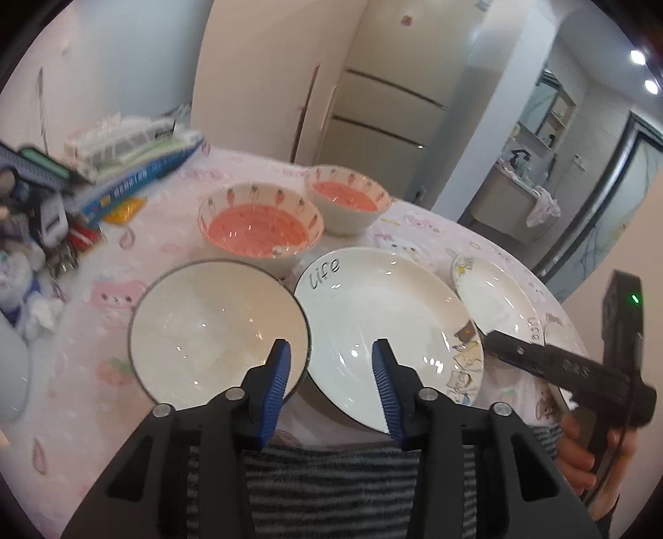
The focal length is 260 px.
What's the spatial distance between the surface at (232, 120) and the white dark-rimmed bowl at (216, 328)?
169.4 centimetres
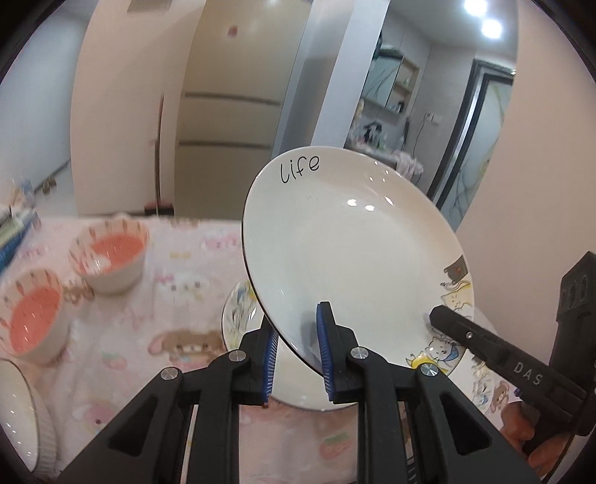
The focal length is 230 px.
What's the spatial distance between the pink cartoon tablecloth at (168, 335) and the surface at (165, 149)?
130.9 centimetres
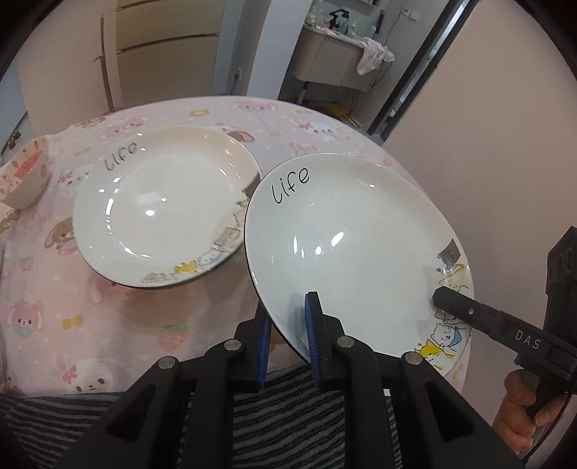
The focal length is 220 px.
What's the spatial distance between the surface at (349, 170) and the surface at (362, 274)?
9.5 centimetres
